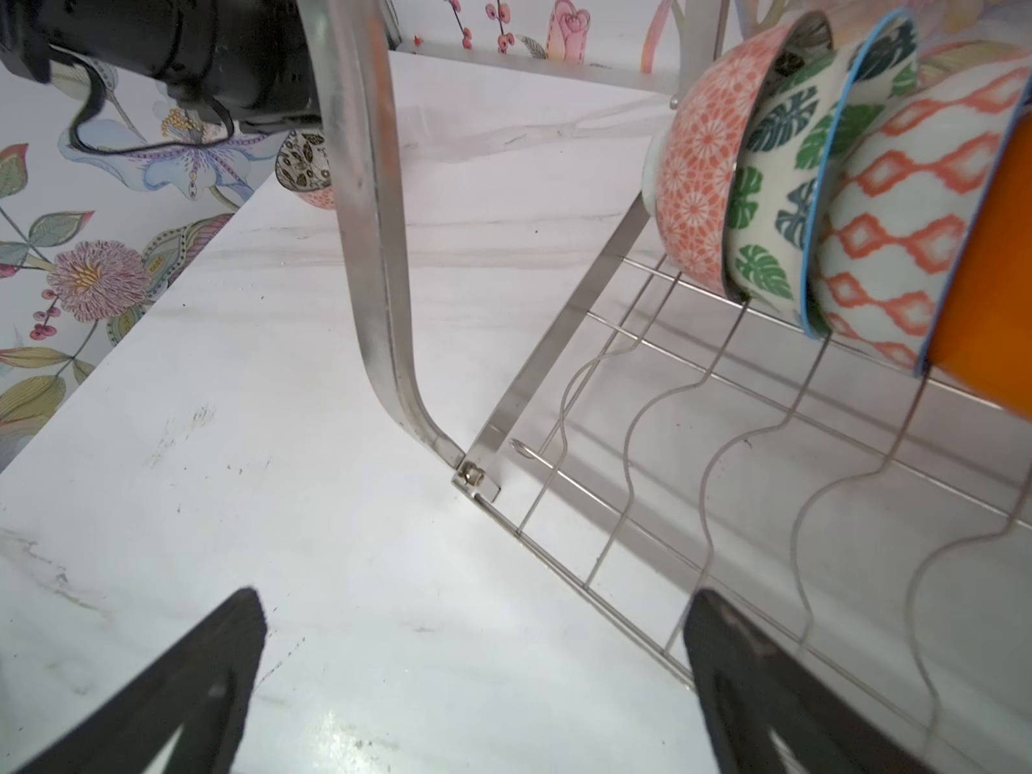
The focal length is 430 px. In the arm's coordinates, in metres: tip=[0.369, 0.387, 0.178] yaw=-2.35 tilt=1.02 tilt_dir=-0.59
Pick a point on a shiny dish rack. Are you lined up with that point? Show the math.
Shiny dish rack: pixel (540, 460)
Where the gripper would land, going straight down: (559, 623)
Gap right in the picture ≈ -0.002 m
Gap up in the picture ≈ 0.083 m
Picture right, in the arm's axes = (cos(yaw), sin(yaw)) = (cos(-2.35), sin(-2.35)) = (-0.703, -0.711)
Picture up, in the arm's axes = (-sin(yaw), cos(yaw)) = (0.711, -0.703)
Move = gap right × picture right + gap up × picture up = -0.002 × (-0.703, -0.711) + 0.083 × (0.711, -0.703) = (0.060, -0.057) m
Goal = tip + move = (0.369, 0.387) + (0.060, -0.057) = (0.429, 0.330) m
Length of the move = √(0.060² + (-0.057)²) = 0.083 m
Lined up (within 0.02 m)? 0.083 ≥ 0.02, so no
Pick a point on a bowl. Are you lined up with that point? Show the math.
Bowl: pixel (823, 106)
Where the gripper would land, going straight down: (559, 623)
Gap right in the picture ≈ 0.128 m
Gap up in the picture ≈ 0.146 m
Picture right, in the arm's axes = (cos(yaw), sin(yaw)) = (cos(-2.35), sin(-2.35)) = (-0.703, -0.711)
Picture up, in the arm's axes = (-sin(yaw), cos(yaw)) = (0.711, -0.703)
Move = gap right × picture right + gap up × picture up = 0.128 × (-0.703, -0.711) + 0.146 × (0.711, -0.703) = (0.014, -0.194) m
Goal = tip + move = (0.369, 0.387) + (0.014, -0.194) = (0.383, 0.193) m
Length of the move = √(0.014² + (-0.194)²) = 0.195 m
Lined up (within 0.02 m)? 0.195 ≥ 0.02, so no
